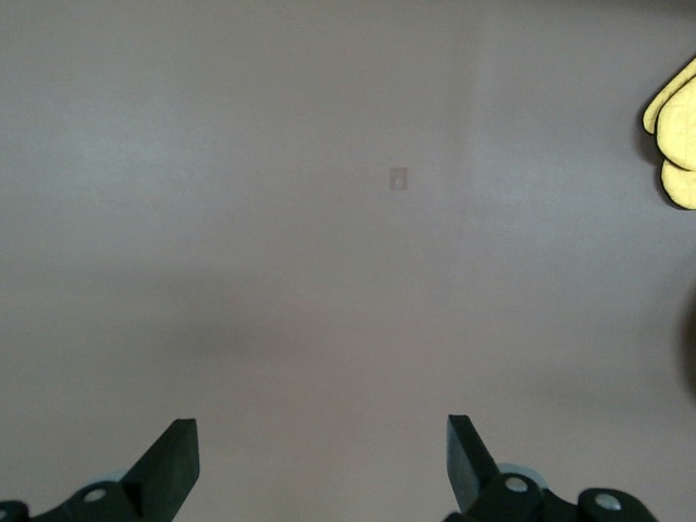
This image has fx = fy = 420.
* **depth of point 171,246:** 0.584 m
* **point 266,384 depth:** 0.601 m
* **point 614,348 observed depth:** 0.586 m
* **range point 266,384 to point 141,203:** 0.306 m
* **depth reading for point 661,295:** 0.577 m
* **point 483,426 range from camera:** 0.601 m
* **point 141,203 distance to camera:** 0.579 m
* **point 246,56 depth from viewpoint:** 0.556 m
